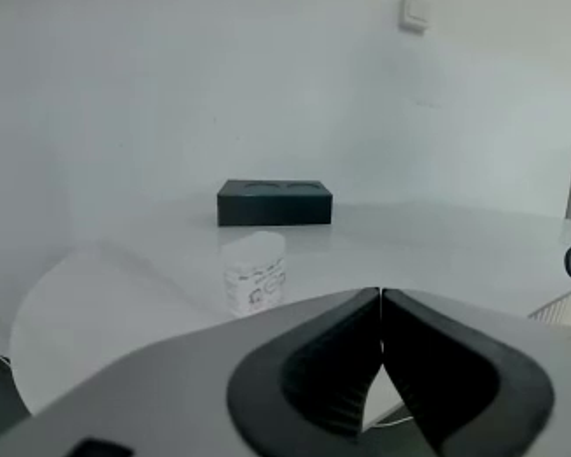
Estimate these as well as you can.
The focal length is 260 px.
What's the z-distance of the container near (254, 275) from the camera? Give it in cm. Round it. 29
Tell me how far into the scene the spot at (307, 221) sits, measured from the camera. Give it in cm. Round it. 59
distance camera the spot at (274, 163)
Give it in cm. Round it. 68
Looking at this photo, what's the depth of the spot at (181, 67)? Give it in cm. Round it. 58
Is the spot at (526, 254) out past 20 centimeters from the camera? Yep
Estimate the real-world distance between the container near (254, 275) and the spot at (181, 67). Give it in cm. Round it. 56
